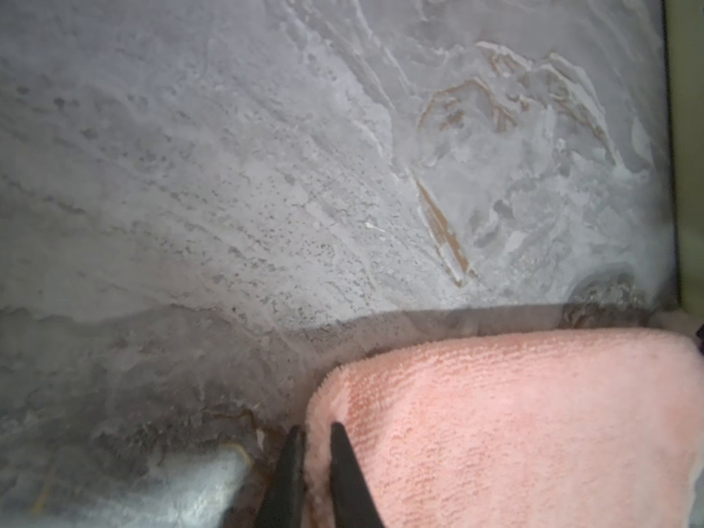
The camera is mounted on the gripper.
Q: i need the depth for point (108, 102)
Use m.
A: Roughly 0.082 m from the viewpoint.
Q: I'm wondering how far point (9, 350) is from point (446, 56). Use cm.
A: I'd say 19.2 cm.
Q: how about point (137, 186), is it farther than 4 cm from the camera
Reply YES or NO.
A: YES.
